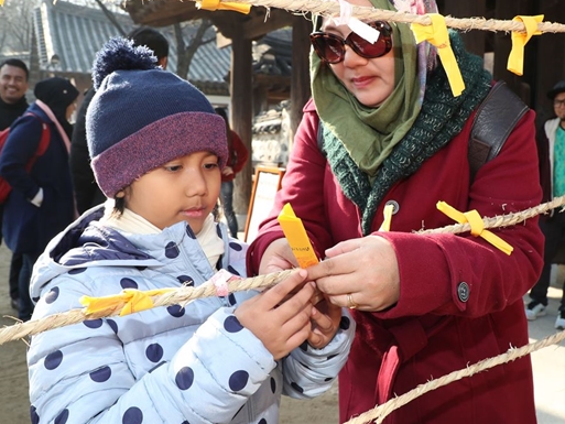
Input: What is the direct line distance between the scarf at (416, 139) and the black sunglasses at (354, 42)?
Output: Best guess: 0.19 m.
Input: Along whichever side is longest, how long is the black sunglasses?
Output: It comes to about 0.13 m.
